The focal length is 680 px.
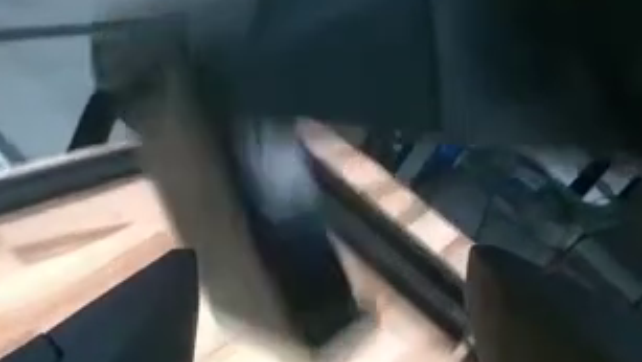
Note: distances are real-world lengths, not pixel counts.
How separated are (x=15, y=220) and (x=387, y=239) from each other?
36.9 centimetres

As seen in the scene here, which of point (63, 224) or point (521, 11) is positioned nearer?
point (521, 11)

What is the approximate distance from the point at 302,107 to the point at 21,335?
1.258ft

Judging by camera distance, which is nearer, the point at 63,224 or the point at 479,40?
the point at 479,40

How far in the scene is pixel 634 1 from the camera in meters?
0.107

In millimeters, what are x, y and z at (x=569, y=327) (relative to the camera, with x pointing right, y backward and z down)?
(28, -79, 16)

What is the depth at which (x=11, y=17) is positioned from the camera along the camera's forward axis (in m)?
2.333

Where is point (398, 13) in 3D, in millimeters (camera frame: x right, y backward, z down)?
(12, -103, -26)

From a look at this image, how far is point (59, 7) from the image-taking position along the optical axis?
256.4 cm

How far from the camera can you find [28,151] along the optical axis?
5.982 ft

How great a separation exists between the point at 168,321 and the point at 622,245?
52.4 cm

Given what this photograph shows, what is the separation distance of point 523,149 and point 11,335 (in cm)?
38.9

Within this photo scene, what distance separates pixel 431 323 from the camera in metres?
0.655

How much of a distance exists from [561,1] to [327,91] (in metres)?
0.041

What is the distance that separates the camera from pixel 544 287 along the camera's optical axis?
90mm

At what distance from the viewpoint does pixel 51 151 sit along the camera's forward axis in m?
1.869

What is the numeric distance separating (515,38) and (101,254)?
452mm

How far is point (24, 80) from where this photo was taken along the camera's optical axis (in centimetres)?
207.2

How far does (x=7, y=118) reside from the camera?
6.208 ft

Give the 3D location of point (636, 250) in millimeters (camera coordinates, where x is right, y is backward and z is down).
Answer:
(241, -535, 53)
